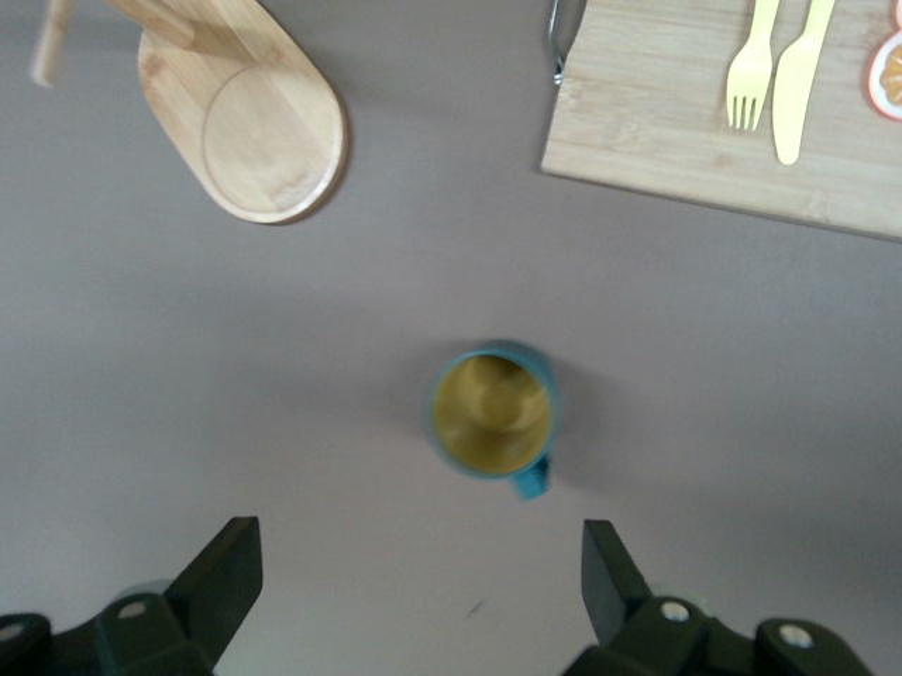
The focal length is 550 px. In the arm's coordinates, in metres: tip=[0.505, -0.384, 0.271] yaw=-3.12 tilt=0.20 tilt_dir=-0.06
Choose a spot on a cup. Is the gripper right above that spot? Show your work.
Cup: pixel (493, 404)
Spot straight below the gripper: (511, 397)
Gap right in the image ~ -0.014 m
Gap up in the image ~ -0.006 m
Image right, in the arm's axes = (cos(yaw), sin(yaw)) = (cos(-3.12), sin(-3.12)) = (-1.000, -0.022)
Image up, in the arm's axes = (-sin(yaw), cos(yaw)) = (0.022, -1.000)
Move = gap right * image right + gap up * image up = -0.014 * (-1.000, -0.022) + (-0.006) * (0.022, -1.000) = (0.014, 0.006) m
New position = tip + move = (0.505, -0.384) + (0.014, 0.006) = (0.519, -0.378) m
Length of the move = sqrt(0.014**2 + 0.006**2) = 0.015 m
Lined up (within 0.02 m)? 0.015 < 0.02, so yes
